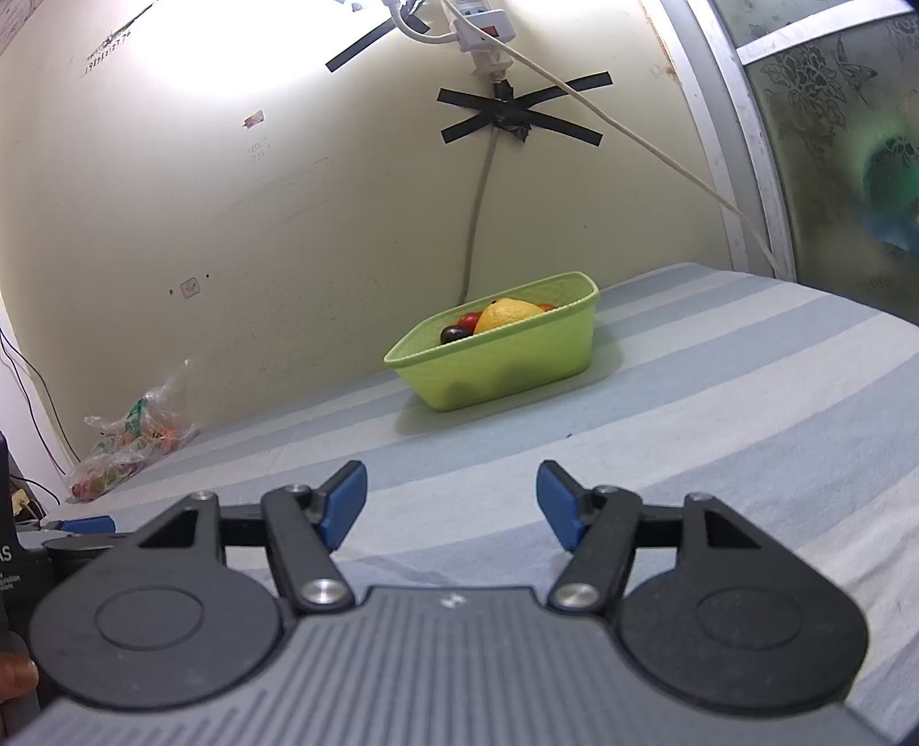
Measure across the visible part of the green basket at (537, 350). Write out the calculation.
True span: about 14.5 cm
Opposite edges: (399, 375), (593, 316)
Span in the image = sqrt((593 - 399)^2 + (375 - 316)^2) = 203 px
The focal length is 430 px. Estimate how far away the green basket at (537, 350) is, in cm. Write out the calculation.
Distance = focal length * true span / span in the image = 430 * 14.5 / 203 = 30.7 cm
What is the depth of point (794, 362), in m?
0.184
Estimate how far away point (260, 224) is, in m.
0.497
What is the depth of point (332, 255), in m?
0.511
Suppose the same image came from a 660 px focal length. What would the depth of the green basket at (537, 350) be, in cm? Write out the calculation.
Distance = focal length * true span / span in the image = 660 * 14.5 / 203 = 47.1 cm
